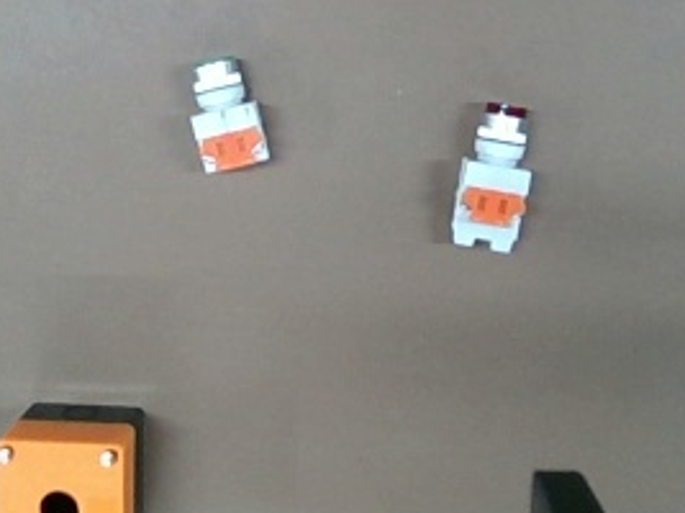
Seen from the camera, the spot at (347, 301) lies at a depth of sixty centimetres.
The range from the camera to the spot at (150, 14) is fifty-seven centimetres.
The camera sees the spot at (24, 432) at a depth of fifty-six centimetres.
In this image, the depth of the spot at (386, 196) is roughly fifty-nine centimetres.
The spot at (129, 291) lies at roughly sixty centimetres from the camera.
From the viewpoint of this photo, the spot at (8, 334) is sixty centimetres away.
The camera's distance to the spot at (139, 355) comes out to sixty-one centimetres.
